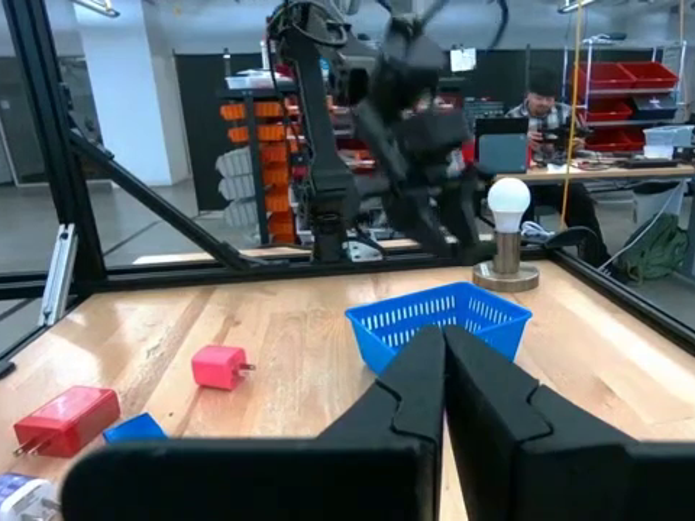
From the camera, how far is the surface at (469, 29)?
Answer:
13.4 ft
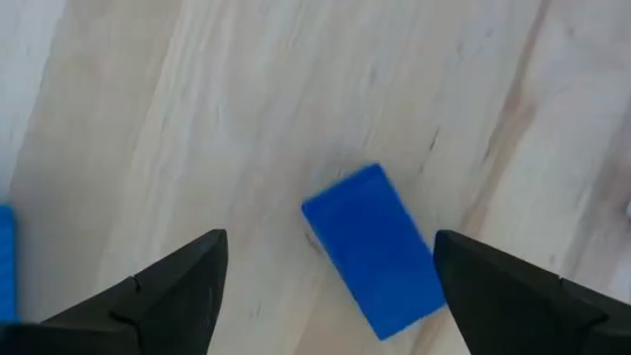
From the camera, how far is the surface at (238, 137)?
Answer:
0.5 ft
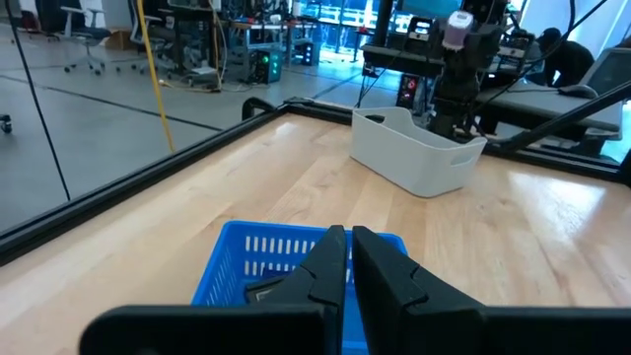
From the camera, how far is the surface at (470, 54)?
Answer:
1.5 ft
